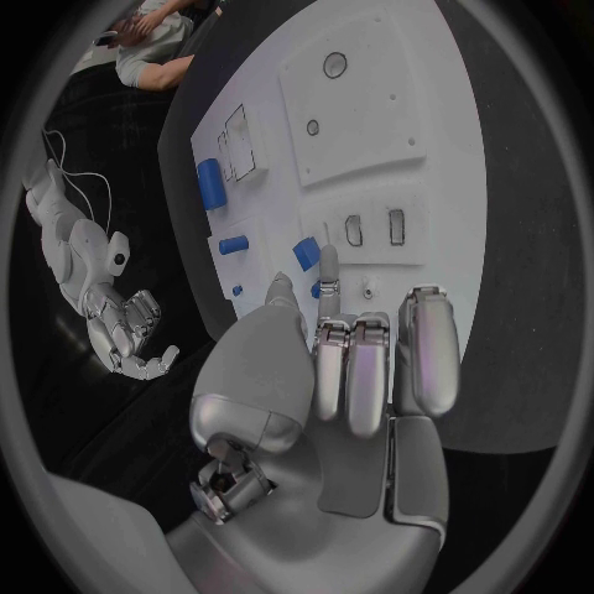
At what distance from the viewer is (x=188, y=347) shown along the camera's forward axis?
1002 millimetres

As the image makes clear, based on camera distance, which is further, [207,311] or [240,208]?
[207,311]

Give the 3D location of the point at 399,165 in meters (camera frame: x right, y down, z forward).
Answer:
(0.077, -0.083, 0.103)

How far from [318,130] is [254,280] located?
0.179 metres

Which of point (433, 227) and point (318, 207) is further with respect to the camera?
point (318, 207)

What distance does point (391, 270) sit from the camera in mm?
141

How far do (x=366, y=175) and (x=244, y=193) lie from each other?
161mm

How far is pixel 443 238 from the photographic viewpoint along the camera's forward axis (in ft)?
0.337

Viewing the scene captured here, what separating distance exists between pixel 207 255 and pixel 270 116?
11.19 inches

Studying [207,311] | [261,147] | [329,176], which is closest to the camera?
[329,176]

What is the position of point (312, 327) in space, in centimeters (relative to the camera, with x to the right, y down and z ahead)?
(1.7, 3.2, 22.8)

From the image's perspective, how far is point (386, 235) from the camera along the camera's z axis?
0.125 m

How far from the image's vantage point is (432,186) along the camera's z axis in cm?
9.4

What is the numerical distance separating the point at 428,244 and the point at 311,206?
109mm

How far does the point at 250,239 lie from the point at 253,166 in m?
0.079

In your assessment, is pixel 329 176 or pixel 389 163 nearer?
pixel 389 163

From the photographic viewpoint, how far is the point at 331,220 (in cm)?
15.0

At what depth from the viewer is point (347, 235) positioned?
0.147 meters

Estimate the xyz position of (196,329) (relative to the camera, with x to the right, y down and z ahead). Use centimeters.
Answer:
(-69.3, 16.9, 100.6)

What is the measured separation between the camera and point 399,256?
12.6cm

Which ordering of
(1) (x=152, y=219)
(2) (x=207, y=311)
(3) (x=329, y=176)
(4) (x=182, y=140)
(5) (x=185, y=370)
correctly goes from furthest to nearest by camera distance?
(5) (x=185, y=370) > (1) (x=152, y=219) > (2) (x=207, y=311) > (4) (x=182, y=140) > (3) (x=329, y=176)

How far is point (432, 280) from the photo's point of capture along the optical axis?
0.119 metres

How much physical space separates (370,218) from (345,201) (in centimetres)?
2.5
